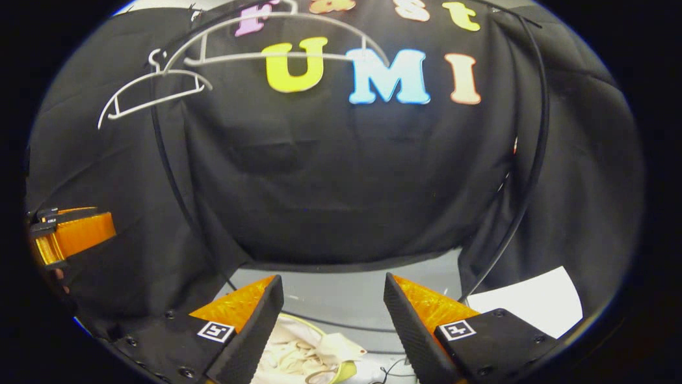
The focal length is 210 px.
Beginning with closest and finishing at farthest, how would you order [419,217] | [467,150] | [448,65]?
[448,65]
[467,150]
[419,217]

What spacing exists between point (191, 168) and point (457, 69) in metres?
1.481

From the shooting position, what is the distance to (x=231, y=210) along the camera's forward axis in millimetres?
1058

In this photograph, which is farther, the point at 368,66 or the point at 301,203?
the point at 301,203

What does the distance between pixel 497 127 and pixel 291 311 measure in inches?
58.43

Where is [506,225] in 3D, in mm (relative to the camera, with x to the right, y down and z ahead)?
(850, 193, 801)

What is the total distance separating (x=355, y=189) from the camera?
3.230 feet

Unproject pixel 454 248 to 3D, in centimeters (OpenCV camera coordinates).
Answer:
(76.4, 42.4, 119.3)

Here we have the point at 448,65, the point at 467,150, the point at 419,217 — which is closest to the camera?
the point at 448,65

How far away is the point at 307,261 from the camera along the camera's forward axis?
1.216 m

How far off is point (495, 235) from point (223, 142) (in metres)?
1.559

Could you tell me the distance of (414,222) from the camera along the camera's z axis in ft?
3.520

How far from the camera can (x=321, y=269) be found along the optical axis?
1162mm

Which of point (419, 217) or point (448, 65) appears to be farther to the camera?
point (419, 217)

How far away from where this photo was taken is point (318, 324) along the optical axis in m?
0.825

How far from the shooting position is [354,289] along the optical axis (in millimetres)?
1016

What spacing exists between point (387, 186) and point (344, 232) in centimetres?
37.1

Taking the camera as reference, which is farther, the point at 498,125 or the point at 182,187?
the point at 182,187

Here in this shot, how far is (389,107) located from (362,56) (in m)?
0.287

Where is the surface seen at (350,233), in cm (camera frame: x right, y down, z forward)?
(5.4, 25.8, 110.4)

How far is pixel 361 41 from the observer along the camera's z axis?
2.230ft

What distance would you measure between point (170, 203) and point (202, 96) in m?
0.701

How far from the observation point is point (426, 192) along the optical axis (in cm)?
97.5
